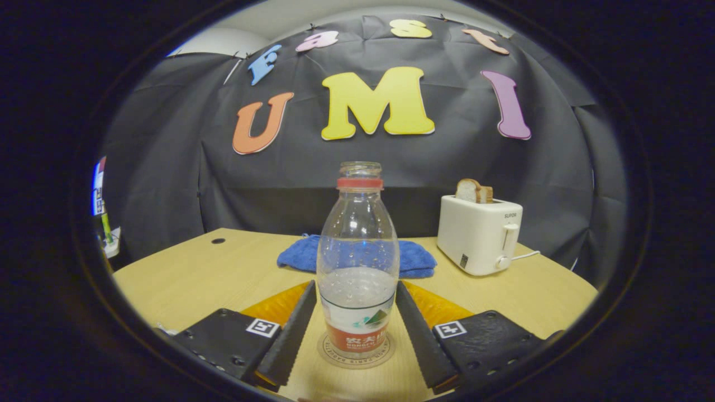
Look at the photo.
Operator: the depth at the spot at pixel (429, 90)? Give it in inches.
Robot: Approximately 16.2 inches
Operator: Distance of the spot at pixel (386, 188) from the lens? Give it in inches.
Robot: Approximately 19.8 inches
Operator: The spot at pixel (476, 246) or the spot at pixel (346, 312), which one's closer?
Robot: The spot at pixel (346, 312)
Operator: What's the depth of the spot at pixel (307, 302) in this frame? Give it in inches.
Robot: Approximately 4.2 inches
